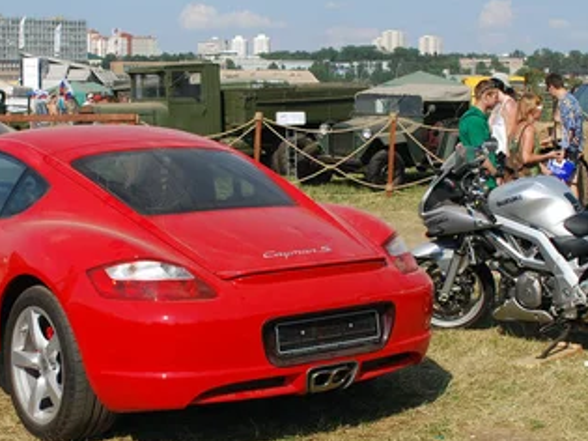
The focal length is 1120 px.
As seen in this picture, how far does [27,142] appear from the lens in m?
5.80

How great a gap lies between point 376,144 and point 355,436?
13.5 meters

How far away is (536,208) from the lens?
22.4 feet

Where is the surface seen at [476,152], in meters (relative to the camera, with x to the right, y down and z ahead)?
(1.45, -0.54, 8.97)

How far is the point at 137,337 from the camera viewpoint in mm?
4570

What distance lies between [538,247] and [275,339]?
2.53 metres

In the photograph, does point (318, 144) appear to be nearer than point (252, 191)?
No

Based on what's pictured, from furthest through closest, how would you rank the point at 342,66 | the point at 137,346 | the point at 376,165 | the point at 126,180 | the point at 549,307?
the point at 342,66 → the point at 376,165 → the point at 549,307 → the point at 126,180 → the point at 137,346

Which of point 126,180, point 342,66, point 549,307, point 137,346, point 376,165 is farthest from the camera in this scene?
point 342,66

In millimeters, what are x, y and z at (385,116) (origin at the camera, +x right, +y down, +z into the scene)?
(1559, -1773, 19225)

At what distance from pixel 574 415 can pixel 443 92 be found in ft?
52.7

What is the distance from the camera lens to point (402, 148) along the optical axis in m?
18.3

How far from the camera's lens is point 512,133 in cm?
1019

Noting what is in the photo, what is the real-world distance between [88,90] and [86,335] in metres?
39.5

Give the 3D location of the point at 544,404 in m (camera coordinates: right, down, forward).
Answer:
(1.27, 0.93, 5.74)

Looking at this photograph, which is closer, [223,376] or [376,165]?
[223,376]

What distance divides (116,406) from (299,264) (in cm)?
101

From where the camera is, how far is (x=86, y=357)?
4689 mm

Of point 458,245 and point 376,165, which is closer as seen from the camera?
point 458,245

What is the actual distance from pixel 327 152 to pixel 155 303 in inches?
574

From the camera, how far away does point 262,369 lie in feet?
15.5

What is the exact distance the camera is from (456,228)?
7.06m

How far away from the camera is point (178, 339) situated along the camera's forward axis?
15.0ft
